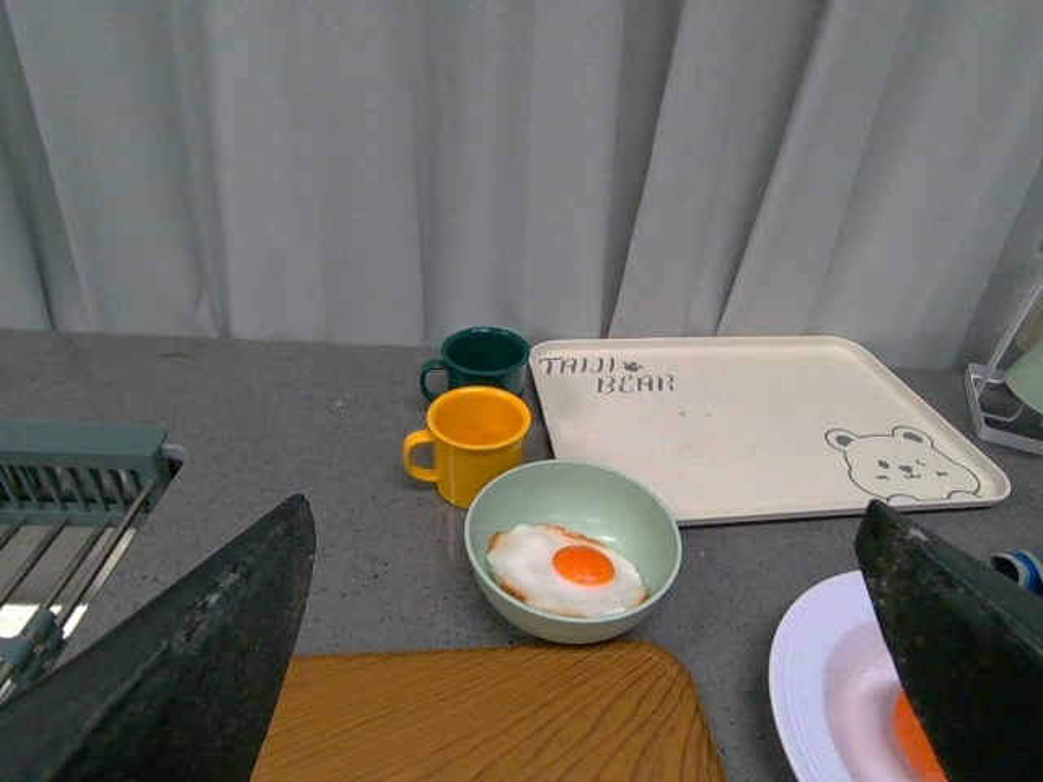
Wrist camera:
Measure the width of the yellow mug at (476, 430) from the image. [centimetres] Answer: 7.3 centimeters
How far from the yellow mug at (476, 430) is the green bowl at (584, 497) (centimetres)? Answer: 10.5 centimeters
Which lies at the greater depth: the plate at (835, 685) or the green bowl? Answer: the green bowl
